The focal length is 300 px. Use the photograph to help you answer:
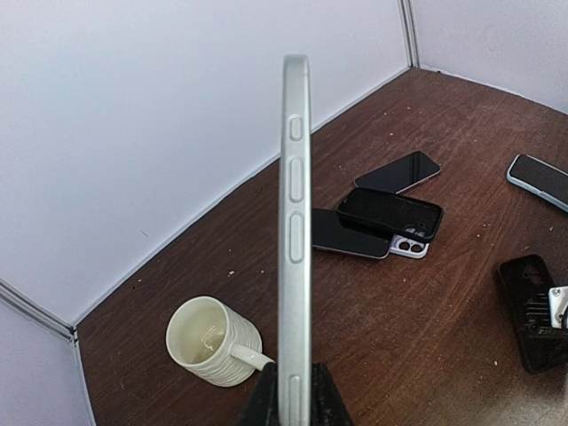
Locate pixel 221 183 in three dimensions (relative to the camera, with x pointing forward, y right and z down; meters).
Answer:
(0.621, -0.151, -0.083)

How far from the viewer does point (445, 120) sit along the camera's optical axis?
0.55m

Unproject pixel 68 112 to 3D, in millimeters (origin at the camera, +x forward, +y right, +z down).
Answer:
(383, -376, -185)

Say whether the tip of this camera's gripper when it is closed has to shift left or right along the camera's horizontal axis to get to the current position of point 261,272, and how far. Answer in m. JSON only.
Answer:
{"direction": "left", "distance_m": 0.048}

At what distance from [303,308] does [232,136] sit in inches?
22.42

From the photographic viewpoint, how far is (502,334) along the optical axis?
0.28m

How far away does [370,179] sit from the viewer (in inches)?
19.56

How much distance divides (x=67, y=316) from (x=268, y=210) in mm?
521

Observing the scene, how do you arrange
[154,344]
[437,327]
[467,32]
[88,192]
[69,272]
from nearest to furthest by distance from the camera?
[437,327], [154,344], [88,192], [69,272], [467,32]

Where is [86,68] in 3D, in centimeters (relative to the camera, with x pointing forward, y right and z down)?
(37.0, -34.1, -25.4)

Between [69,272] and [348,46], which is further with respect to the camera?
[348,46]

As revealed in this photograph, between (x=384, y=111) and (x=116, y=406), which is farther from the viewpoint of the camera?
(x=384, y=111)

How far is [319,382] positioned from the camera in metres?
0.08

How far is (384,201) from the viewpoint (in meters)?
0.44

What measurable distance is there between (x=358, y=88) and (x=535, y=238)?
56.4 cm

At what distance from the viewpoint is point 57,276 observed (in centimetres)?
48.0

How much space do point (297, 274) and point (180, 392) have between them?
15.84 inches

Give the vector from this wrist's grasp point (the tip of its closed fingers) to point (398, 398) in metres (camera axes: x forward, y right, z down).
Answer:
(0.185, 0.116, 0.142)

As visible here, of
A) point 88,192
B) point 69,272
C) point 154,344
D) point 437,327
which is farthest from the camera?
point 69,272

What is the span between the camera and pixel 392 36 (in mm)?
700

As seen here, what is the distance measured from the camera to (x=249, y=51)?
1.711 ft

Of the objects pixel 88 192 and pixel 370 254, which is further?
pixel 88 192

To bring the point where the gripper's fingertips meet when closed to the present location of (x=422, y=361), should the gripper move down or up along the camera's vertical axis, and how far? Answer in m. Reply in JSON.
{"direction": "down", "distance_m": 0.107}

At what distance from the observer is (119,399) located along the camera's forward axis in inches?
14.57

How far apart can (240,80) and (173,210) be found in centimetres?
29.8

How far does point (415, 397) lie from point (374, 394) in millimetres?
48

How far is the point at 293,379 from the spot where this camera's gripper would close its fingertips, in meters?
0.03
